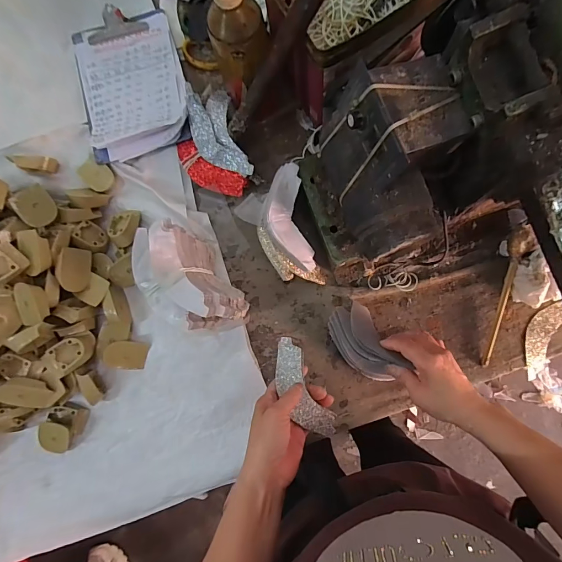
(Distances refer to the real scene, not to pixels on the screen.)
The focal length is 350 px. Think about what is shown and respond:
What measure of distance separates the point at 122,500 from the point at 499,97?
0.665 metres

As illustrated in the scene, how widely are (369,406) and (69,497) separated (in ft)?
1.493

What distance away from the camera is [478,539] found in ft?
0.707

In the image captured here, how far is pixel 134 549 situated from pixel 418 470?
121.6cm

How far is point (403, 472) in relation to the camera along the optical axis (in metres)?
0.387

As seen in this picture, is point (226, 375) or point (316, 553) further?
point (226, 375)

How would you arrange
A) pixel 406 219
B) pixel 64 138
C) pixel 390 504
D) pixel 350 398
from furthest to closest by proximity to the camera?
pixel 64 138
pixel 350 398
pixel 406 219
pixel 390 504

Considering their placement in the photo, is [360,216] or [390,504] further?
[360,216]

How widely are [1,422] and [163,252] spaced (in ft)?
1.127

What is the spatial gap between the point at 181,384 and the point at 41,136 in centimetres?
42.8

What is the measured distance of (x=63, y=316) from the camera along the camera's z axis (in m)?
0.512

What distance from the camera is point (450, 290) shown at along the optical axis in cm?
49.8

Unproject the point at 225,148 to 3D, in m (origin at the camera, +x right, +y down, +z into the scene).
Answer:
(-0.076, -0.186, 0.531)

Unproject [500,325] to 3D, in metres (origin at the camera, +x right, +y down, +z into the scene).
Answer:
(0.316, 0.066, 0.479)

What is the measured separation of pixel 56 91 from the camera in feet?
1.966

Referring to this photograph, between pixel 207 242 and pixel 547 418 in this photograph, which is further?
pixel 547 418

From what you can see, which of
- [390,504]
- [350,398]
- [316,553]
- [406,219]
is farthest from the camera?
[350,398]

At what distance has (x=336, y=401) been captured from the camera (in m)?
0.492

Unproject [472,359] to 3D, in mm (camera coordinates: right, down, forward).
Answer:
(278, 114, 481)

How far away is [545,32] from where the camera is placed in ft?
0.948

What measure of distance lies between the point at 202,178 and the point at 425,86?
0.333 m

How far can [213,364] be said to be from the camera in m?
0.519

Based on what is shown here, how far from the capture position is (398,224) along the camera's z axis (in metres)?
0.356
